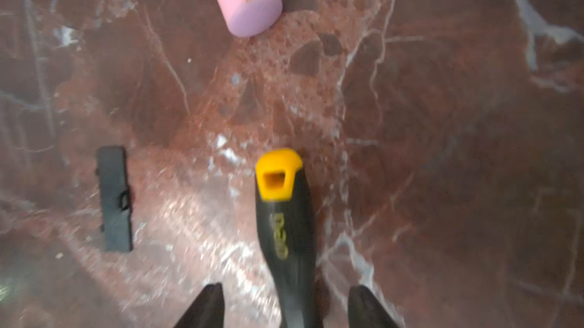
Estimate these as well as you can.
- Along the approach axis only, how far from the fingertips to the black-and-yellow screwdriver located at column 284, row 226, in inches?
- The black-and-yellow screwdriver located at column 284, row 226 is 0.7 inches ahead.
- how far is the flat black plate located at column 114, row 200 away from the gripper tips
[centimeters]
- The flat black plate located at column 114, row 200 is 11.4 centimeters away.
